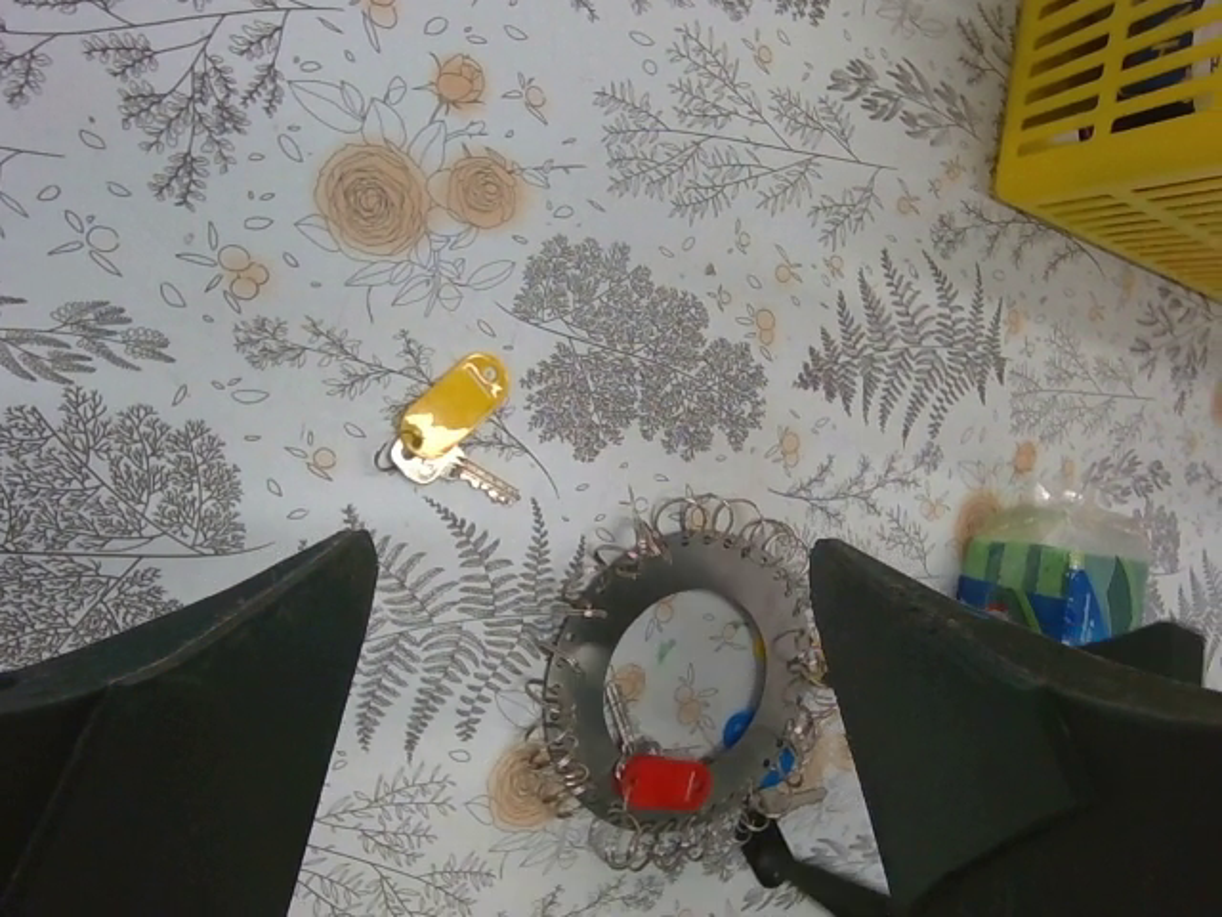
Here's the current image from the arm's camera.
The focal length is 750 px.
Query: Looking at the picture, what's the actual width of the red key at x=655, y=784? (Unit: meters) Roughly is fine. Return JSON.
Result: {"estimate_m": 0.02}
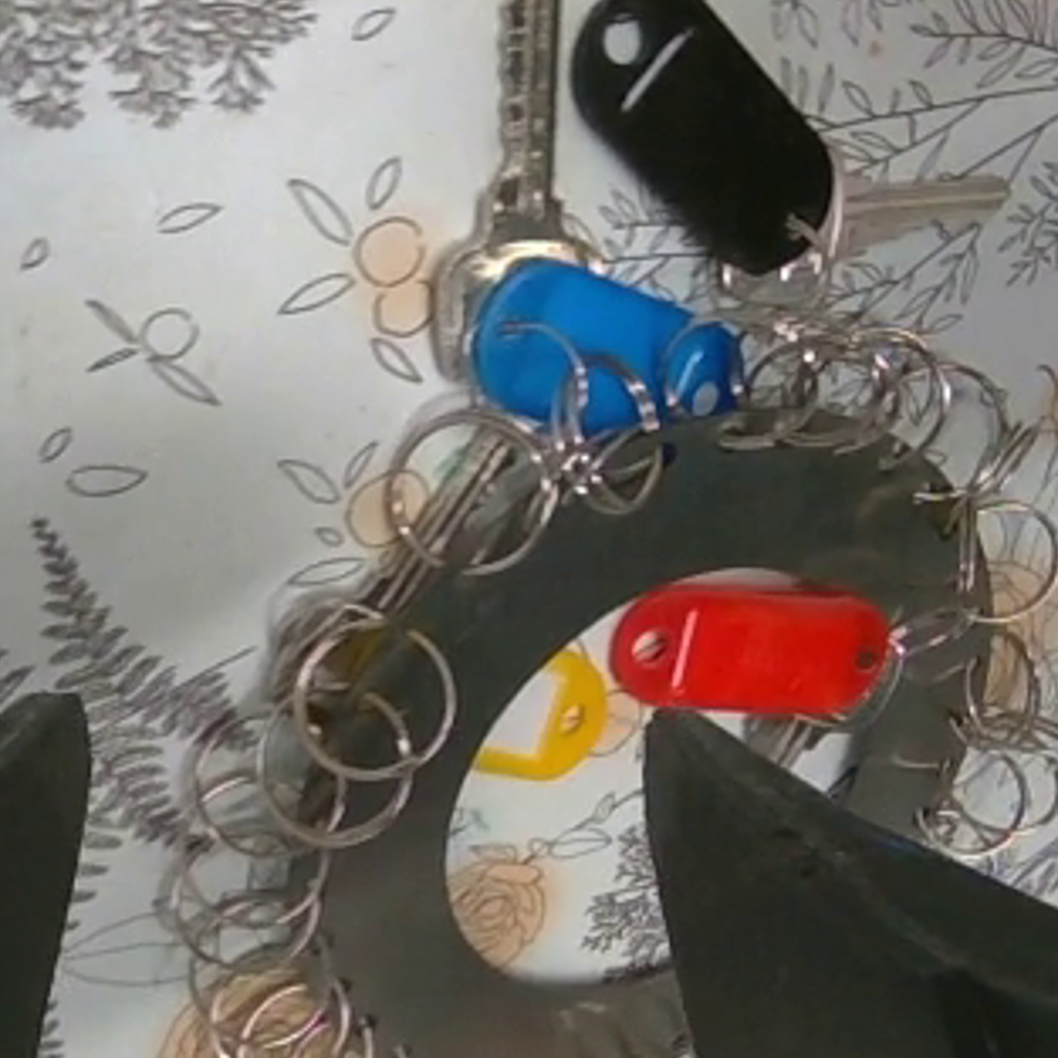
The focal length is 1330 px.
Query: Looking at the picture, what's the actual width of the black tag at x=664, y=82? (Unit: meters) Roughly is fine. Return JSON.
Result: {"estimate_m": 0.02}
